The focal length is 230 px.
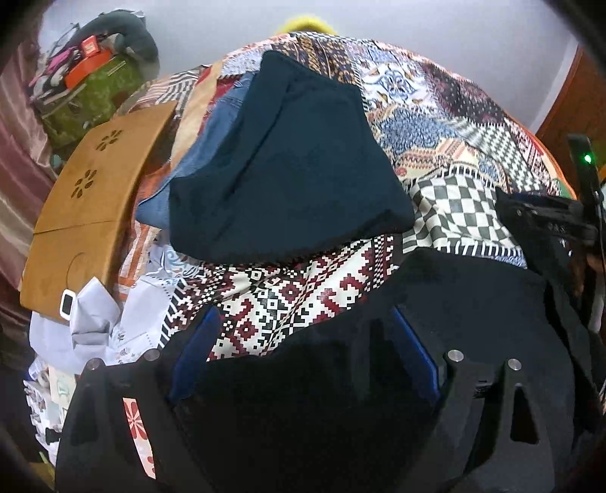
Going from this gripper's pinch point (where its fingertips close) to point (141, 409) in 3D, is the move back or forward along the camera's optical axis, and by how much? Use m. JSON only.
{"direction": "back", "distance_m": 0.090}

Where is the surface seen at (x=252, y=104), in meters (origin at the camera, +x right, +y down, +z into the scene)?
(-0.069, -0.187, 0.267)

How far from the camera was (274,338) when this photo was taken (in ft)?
0.63

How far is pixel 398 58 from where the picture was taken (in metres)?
0.42

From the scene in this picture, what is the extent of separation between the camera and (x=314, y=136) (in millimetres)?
274

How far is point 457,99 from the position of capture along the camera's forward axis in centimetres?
38.5

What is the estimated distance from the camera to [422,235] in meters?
0.18

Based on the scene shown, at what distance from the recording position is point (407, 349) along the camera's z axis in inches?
3.40

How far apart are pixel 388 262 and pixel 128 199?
1.237 ft

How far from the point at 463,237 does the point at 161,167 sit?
510mm

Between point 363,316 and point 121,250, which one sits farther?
point 121,250

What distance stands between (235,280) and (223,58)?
549 mm

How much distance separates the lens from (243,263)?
0.21 meters

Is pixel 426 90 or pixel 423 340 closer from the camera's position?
pixel 423 340

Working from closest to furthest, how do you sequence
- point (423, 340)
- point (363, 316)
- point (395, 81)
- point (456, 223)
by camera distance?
point (423, 340), point (363, 316), point (456, 223), point (395, 81)

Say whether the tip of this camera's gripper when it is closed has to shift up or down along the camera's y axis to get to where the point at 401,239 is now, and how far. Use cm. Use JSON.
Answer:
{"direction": "up", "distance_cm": 3.9}

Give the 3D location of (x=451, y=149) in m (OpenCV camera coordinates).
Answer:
(0.181, -0.117, 0.227)

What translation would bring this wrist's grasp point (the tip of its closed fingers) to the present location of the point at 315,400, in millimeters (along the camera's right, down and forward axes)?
(7, 52, -22)

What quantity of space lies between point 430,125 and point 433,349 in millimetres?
318

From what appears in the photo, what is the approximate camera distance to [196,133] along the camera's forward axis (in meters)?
0.31

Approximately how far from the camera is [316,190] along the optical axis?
241 millimetres

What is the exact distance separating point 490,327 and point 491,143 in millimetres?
446

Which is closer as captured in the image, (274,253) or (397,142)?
(274,253)

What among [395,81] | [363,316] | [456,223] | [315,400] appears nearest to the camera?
[315,400]

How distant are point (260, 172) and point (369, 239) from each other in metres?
0.14

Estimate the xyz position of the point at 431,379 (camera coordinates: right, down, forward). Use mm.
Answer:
(44, 46, 62)

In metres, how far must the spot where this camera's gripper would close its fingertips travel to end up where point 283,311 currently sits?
0.08
